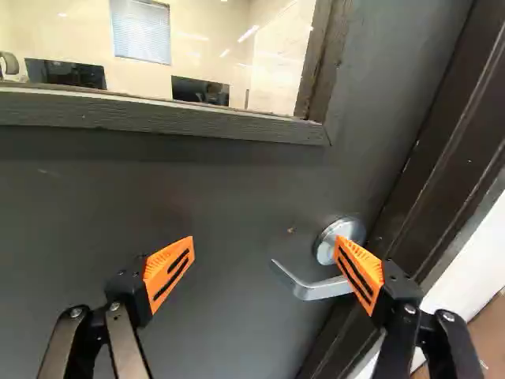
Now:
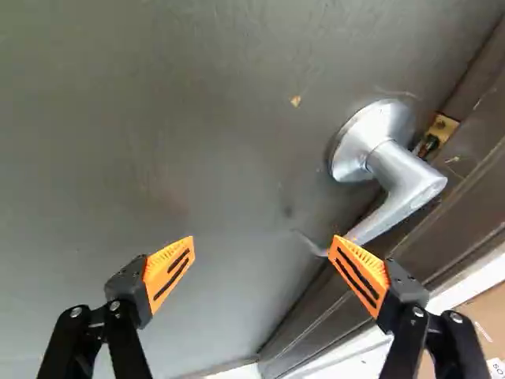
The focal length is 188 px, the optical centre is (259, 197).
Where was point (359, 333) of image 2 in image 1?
[353, 367]
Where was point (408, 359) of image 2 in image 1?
on the gripper
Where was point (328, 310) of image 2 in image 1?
[328, 351]
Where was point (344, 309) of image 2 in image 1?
[339, 347]
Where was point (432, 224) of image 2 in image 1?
hidden
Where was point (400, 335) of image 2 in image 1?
on the gripper
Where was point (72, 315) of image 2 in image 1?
on the gripper
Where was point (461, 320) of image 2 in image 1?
on the gripper
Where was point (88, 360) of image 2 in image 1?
on the gripper
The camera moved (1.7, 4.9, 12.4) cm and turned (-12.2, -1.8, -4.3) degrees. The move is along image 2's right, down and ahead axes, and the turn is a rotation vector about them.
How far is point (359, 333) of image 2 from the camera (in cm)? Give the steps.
Same point in image 1: (353, 367)
Lens distortion: small
Corrected for the turn = (353, 367) rotated by (12.2, 1.8, 4.3) degrees = (336, 312)
Disparity in x = 336 − 359 = -23 px
Pixels from centre = 336 − 259 = 77 px
Depth = (focal length × move right − pixels from centre × move ahead) ÷ disparity = (188 × 1.7 − 77 × 12.4) ÷ (-23) = (319.6 − 954.8) ÷ (-23) = -635.2 ÷ (-23) = 27.6 cm
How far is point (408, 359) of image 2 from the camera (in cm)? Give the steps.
Same point in image 1: it moves with the camera, so can't triangulate
Depth by eye ≈ 7.8 cm
